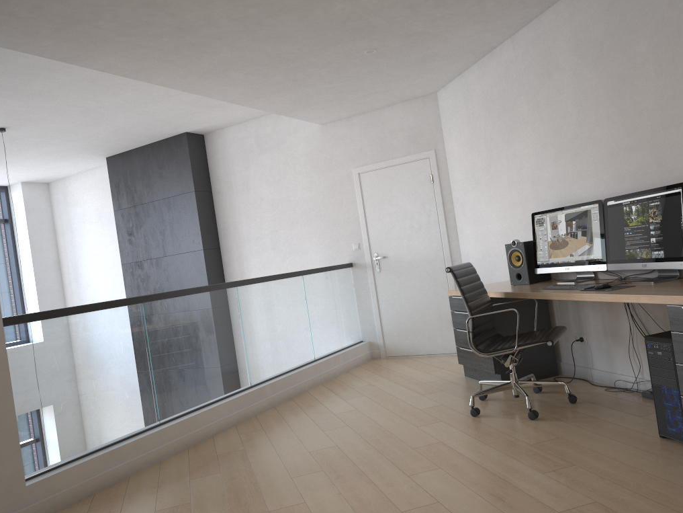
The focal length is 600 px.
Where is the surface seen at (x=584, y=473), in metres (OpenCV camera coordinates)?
(1.12, 1.00, 2.75)

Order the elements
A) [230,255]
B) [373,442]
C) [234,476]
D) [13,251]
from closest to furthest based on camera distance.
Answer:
1. [234,476]
2. [373,442]
3. [230,255]
4. [13,251]

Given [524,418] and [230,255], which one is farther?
[230,255]

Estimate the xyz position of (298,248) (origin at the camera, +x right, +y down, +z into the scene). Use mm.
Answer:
(-510, -95, 7059)

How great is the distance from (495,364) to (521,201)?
1.37 metres

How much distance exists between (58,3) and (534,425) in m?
3.55

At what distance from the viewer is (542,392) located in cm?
424

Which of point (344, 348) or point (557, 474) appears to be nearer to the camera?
point (557, 474)

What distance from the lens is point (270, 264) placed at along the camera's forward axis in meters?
7.28

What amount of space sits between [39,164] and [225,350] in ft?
16.0

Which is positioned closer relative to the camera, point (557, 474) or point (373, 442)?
point (557, 474)

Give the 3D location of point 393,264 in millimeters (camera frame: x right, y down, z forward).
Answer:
(561, 88, 6467)

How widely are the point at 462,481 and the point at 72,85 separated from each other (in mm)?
4552

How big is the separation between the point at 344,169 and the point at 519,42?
100 inches

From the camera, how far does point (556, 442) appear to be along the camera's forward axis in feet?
10.6

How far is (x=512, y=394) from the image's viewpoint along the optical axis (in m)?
4.31

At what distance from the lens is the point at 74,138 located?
6.91 meters

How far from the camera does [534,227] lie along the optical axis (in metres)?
4.50

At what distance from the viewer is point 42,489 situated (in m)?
3.23

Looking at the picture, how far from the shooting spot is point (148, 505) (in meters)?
3.16

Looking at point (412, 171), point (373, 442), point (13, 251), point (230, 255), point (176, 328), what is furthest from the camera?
point (13, 251)

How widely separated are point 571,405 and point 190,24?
133 inches

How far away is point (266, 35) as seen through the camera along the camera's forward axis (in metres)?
3.98
